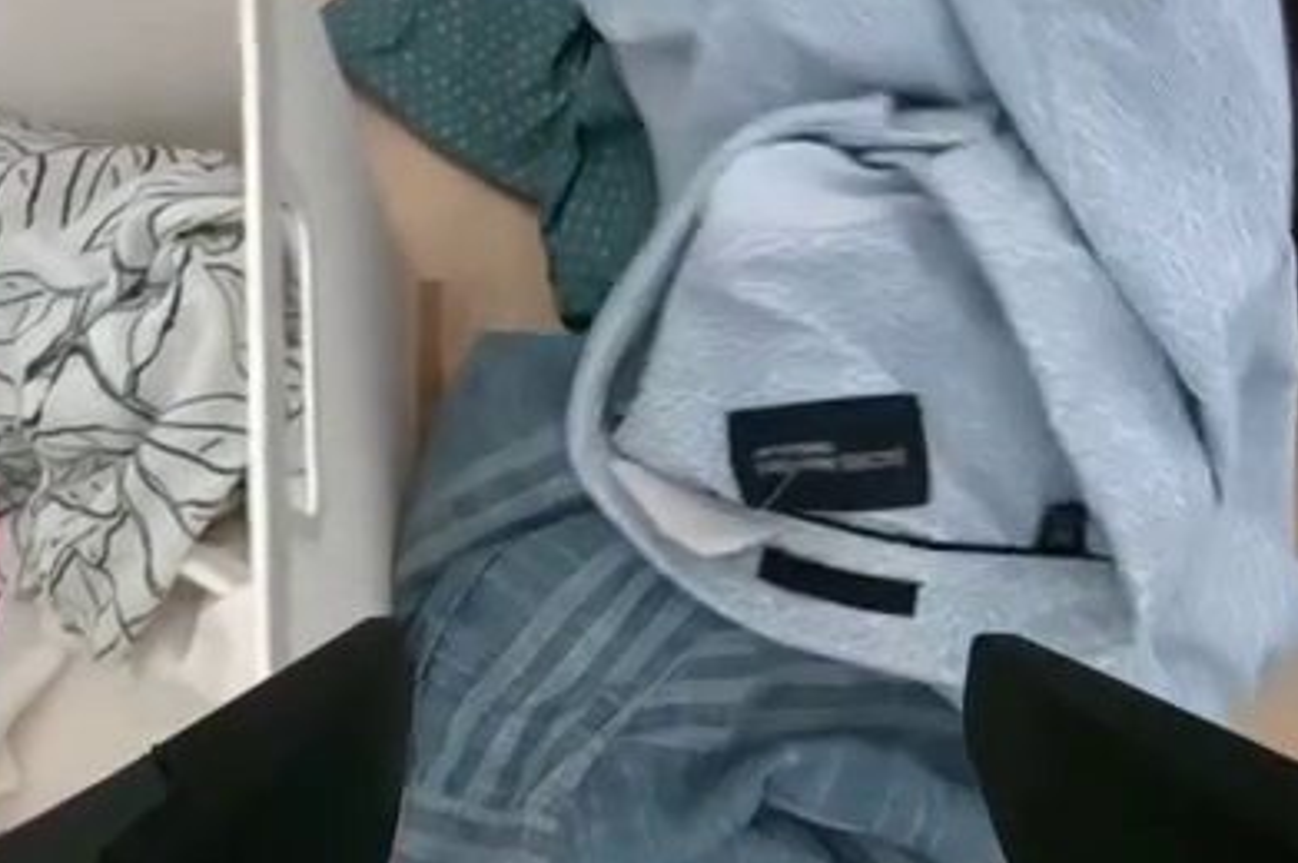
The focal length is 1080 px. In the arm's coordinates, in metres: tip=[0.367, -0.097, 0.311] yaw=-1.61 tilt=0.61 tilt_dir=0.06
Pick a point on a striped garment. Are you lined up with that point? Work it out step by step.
Striped garment: pixel (658, 814)
Going straight down, the gripper lands at: (677, 738)
Offset right in the image ≈ -0.006 m
Offset up in the image ≈ -0.024 m
Image right, in the arm's axes = (cos(yaw), sin(yaw)) = (cos(-1.61), sin(-1.61)) = (-0.039, -0.999)
Image up, in the arm's axes = (-sin(yaw), cos(yaw)) = (0.999, -0.039)
Move = offset right · image right + offset up · image up = -0.006 · (-0.039, -0.999) + (-0.024) · (0.999, -0.039) = (-0.024, 0.007) m
New position = tip + move = (0.367, -0.097) + (-0.024, 0.007) = (0.343, -0.090) m
Length of the move = √((-0.024)² + 0.007²) = 0.025 m
Lined up (within 0.02 m)? 0.025 ≥ 0.02, so no
